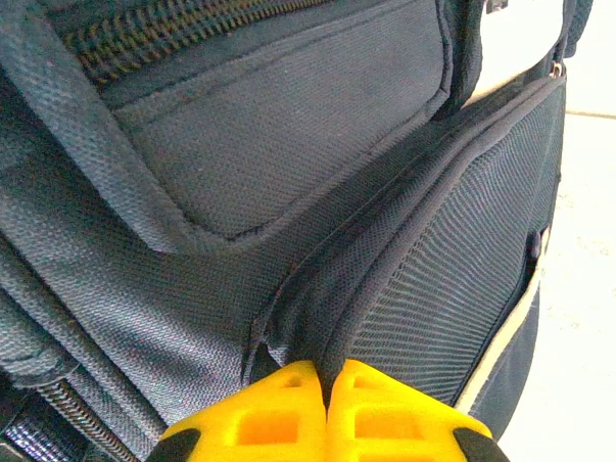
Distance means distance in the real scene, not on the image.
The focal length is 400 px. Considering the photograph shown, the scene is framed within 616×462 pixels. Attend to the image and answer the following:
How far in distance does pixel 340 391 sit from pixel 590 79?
25.21 inches

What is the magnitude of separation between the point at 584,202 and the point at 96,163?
0.67m

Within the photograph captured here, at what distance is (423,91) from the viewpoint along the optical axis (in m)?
0.12

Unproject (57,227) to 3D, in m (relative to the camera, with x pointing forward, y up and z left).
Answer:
(0.070, 0.001, 0.043)

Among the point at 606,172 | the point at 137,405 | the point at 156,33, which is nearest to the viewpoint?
the point at 156,33

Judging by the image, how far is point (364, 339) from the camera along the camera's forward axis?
0.10 meters

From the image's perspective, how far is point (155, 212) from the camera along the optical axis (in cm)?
7.1

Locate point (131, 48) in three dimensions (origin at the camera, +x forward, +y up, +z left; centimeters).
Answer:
(6.5, 3.0, 2.9)

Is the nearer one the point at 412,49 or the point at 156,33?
the point at 156,33

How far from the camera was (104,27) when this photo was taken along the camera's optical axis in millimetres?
62

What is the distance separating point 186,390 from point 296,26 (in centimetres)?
8.7

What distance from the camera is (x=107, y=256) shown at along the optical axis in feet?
0.25

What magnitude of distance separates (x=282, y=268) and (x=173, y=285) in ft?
0.10

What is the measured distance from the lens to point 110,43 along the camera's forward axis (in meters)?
0.06

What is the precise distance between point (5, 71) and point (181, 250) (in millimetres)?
38

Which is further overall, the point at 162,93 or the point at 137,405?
the point at 137,405

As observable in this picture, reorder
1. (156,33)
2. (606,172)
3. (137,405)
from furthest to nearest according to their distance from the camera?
1. (606,172)
2. (137,405)
3. (156,33)

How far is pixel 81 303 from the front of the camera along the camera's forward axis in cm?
7.7

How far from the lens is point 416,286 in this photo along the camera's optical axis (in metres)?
0.12

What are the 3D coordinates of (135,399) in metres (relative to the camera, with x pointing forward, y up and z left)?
(0.091, -0.038, 0.039)

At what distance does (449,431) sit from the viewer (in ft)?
0.20

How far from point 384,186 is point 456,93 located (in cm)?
4.6

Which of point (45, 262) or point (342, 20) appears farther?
point (342, 20)
